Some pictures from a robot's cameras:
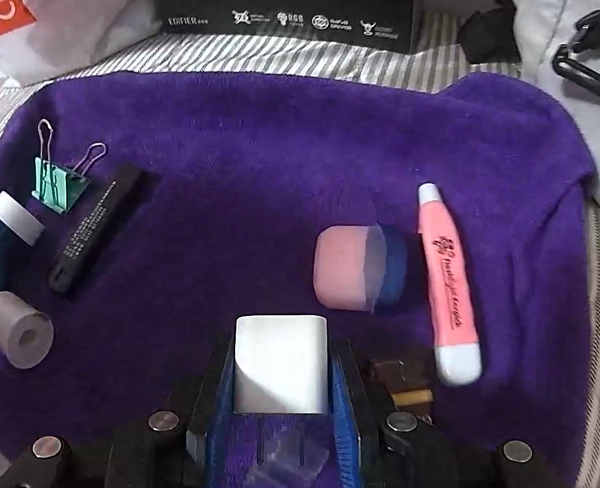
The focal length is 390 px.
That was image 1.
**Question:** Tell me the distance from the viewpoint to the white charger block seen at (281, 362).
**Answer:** 4.0 inches

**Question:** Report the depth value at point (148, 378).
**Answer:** 5.8 inches

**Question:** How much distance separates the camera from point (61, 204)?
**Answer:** 7.6 inches

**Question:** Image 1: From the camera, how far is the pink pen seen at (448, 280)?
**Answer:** 5.6 inches

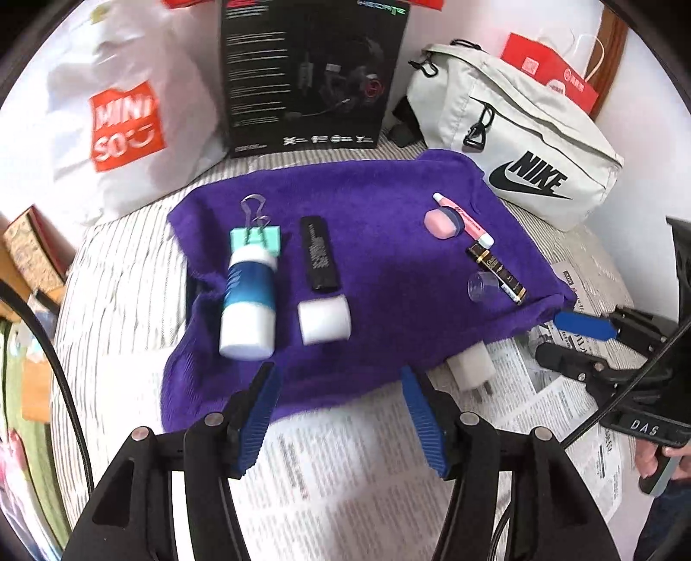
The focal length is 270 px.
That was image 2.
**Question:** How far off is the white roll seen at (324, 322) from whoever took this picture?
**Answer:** 6.6 inches

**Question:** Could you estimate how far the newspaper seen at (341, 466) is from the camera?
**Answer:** 5.9 inches

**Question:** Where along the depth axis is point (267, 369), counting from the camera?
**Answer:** 4.2 inches

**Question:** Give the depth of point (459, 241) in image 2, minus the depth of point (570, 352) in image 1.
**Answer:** 5.8 inches

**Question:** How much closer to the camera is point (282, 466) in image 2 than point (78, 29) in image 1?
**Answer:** 3.9 inches

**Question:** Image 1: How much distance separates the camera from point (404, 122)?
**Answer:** 6.7 inches

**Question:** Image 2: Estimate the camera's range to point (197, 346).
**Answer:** 5.7 inches

